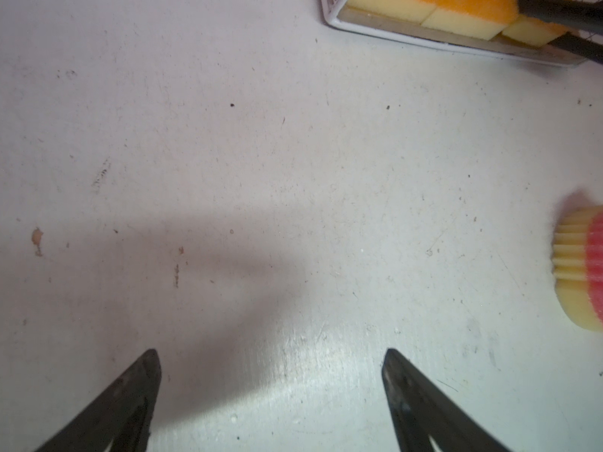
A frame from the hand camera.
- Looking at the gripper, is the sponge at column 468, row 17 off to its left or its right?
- Right
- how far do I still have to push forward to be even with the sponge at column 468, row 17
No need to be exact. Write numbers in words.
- One hundred forty-six millimetres
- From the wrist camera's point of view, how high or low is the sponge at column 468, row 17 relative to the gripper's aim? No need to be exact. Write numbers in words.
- Up by one hundred twenty-six millimetres
